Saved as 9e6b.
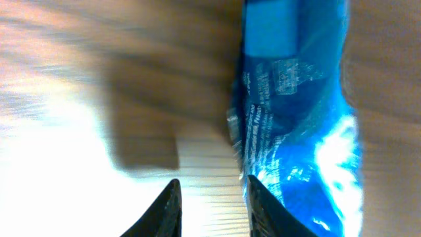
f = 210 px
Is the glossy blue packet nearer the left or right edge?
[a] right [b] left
a
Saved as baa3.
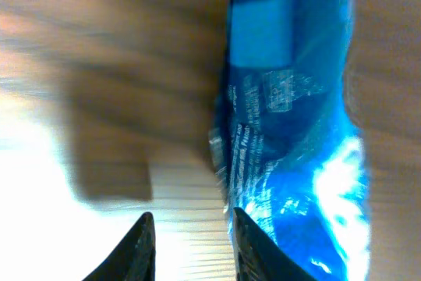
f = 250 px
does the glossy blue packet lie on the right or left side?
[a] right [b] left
a
